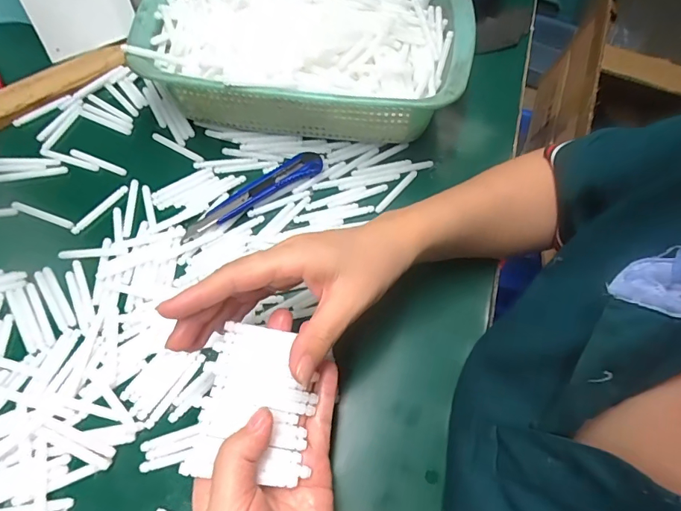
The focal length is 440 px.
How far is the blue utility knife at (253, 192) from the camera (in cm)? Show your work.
Edge pixels: (187, 229), (321, 156)
True size across the line of sight ≈ 13.6 cm
Size in pixels = √((321 − 187)² + (229 − 156)²) = 153 px
Distance from the camera = focal length × true size ÷ size in pixels = 440 × 13.6 ÷ 153 = 39.1 cm
